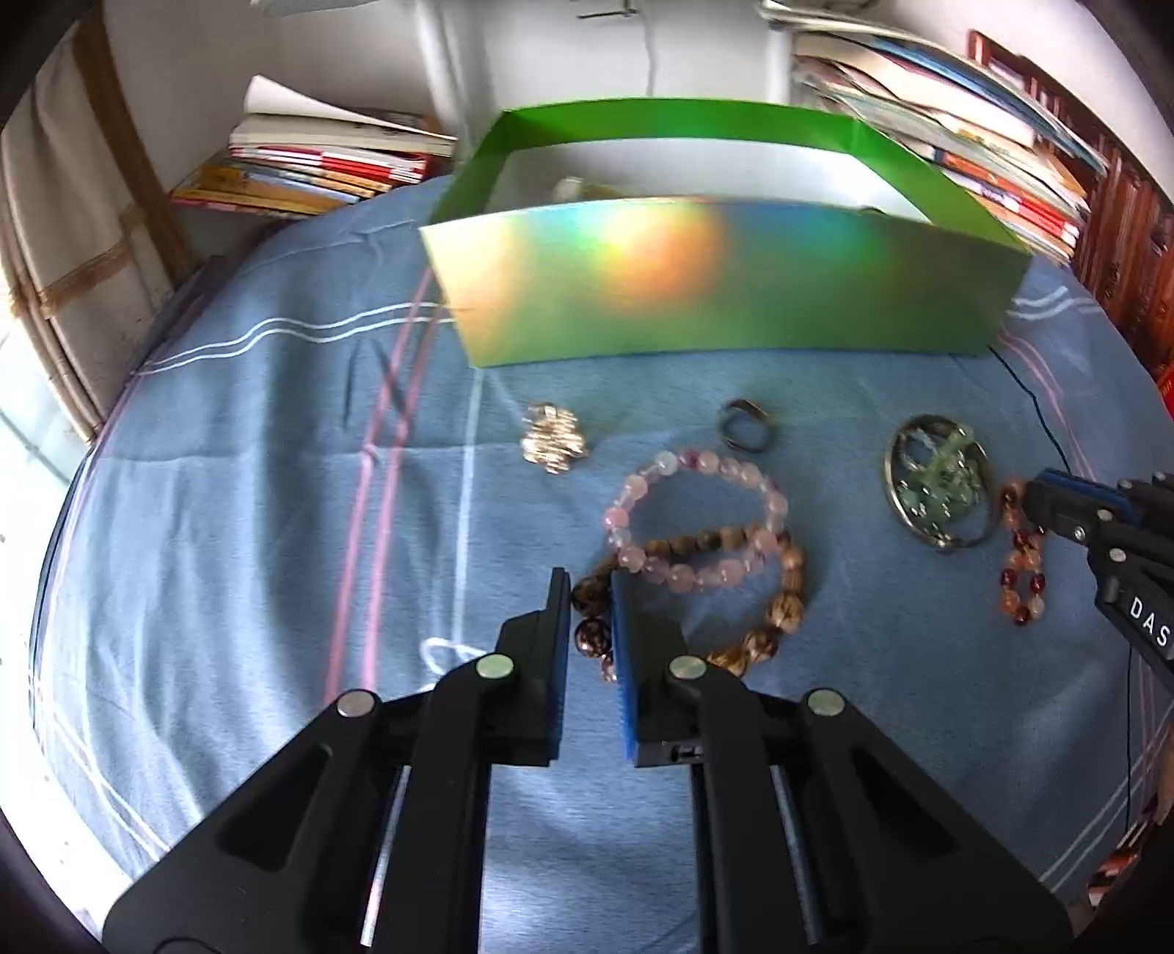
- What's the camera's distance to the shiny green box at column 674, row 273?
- 15.1 cm
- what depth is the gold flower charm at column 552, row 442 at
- 15.5 cm
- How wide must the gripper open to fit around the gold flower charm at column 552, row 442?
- 2.1 cm
